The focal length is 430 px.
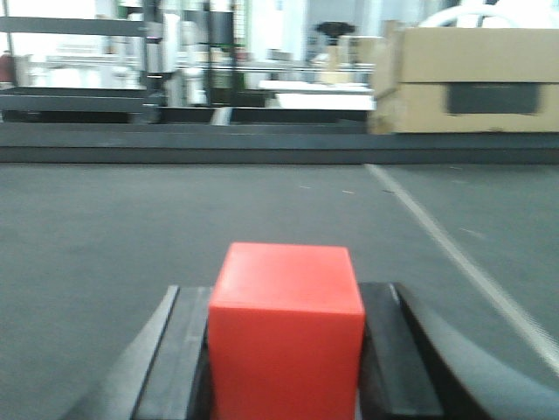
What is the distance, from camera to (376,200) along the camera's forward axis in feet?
2.862

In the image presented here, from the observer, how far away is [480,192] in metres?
0.932

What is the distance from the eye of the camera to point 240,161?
1.050m

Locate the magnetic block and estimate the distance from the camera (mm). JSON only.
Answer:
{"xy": [287, 342], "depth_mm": 93}

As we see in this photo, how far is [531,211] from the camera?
2.743ft

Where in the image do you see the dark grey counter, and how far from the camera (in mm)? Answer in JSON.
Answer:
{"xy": [175, 220], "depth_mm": 769}

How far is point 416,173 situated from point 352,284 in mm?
992

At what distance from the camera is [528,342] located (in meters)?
0.486

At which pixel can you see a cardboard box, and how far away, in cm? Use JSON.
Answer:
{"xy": [472, 79], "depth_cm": 101.8}

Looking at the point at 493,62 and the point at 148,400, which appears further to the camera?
the point at 493,62

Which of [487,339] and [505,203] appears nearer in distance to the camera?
[487,339]

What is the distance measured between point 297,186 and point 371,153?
255mm

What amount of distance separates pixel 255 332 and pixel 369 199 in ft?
2.664

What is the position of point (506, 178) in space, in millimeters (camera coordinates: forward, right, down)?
(1023, 531, -41)

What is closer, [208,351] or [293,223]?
[208,351]

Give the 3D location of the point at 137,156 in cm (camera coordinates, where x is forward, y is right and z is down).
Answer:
(106.9, -34.9, -9.7)

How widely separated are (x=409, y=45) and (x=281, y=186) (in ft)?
1.478

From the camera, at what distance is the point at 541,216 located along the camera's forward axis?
809 mm

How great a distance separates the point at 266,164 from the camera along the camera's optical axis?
3.555ft

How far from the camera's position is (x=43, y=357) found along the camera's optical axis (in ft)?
1.473
